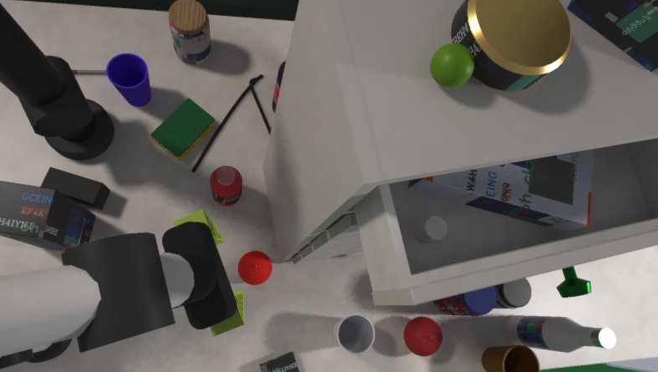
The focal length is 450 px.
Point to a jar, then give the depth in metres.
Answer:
(189, 31), 0.804 metres

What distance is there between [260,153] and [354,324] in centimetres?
37.7

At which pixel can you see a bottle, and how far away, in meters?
[226,185], 0.758 meters

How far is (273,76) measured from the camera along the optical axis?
94.6 centimetres

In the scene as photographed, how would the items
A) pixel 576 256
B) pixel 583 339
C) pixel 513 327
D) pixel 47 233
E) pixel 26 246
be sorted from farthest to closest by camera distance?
pixel 513 327 > pixel 26 246 > pixel 583 339 > pixel 47 233 > pixel 576 256

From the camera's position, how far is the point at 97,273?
0.951 feet

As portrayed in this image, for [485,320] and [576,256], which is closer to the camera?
[576,256]

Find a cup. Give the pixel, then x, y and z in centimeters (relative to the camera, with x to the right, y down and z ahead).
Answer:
(354, 334), at (4.8, 27.6, 84.3)

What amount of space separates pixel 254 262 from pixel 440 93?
0.536m

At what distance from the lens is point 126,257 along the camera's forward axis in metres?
0.299

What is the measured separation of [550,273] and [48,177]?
0.980 meters

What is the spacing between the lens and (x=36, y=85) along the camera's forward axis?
60.6 cm

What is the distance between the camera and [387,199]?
1.138 feet

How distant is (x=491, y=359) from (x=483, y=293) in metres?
0.155

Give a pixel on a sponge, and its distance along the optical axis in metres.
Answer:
(183,129), 0.850 metres

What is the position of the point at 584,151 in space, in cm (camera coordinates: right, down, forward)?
(25.1, -3.4, 44.2)

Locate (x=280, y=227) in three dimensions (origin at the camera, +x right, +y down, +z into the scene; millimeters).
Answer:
(-84, 71, 779)

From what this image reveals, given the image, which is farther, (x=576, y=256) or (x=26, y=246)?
(x=26, y=246)

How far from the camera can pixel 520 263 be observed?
1.104ft

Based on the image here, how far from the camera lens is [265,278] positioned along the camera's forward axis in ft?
2.616

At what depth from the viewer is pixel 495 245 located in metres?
0.439
